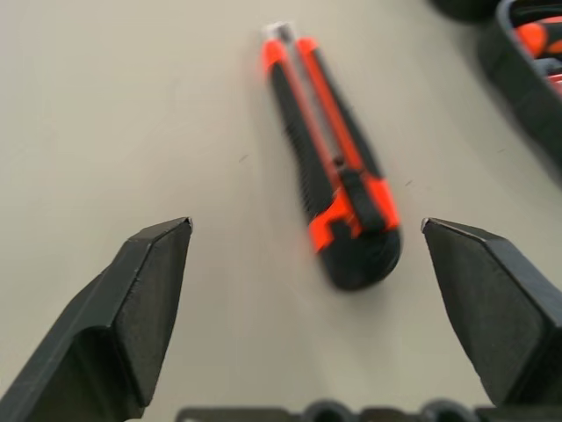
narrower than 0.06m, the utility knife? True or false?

true

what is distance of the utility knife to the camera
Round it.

0.15m

